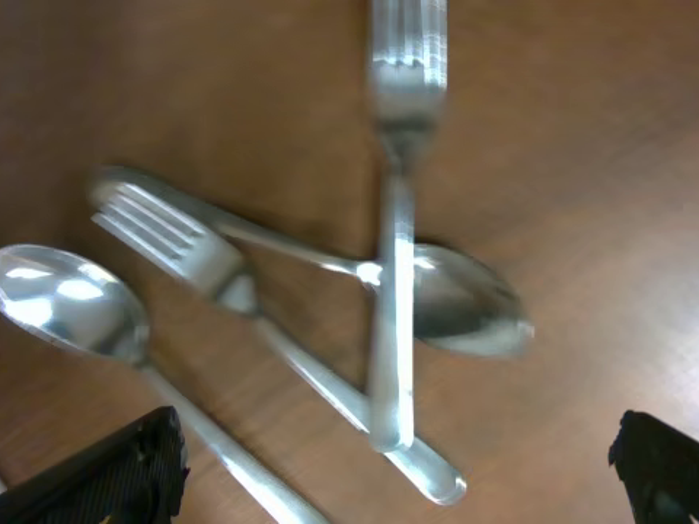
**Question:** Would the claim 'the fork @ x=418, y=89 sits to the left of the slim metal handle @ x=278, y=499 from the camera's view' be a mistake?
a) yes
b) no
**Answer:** a

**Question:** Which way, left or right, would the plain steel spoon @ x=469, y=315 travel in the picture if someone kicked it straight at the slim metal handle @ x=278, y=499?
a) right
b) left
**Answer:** b

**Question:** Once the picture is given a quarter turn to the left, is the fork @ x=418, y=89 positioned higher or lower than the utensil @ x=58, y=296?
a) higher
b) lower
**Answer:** a

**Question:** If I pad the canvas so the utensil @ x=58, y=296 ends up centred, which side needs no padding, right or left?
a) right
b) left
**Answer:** a

